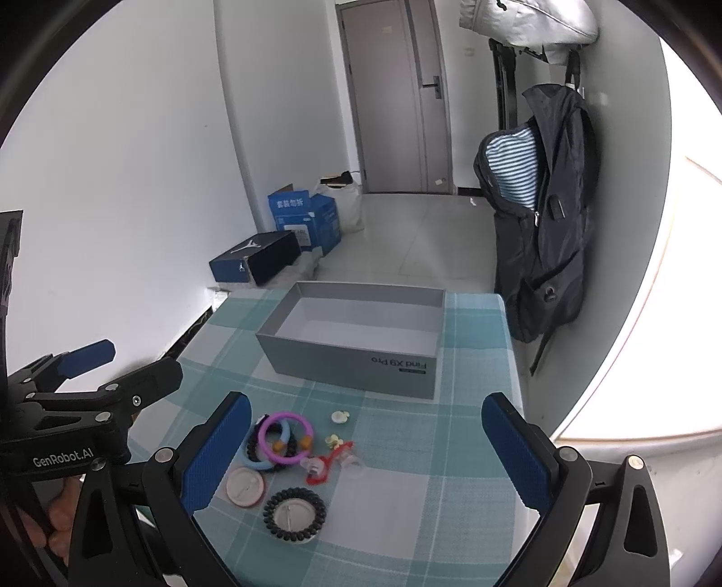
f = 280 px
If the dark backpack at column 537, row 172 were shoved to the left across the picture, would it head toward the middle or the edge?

the middle

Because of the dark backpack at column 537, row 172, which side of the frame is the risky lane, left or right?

right

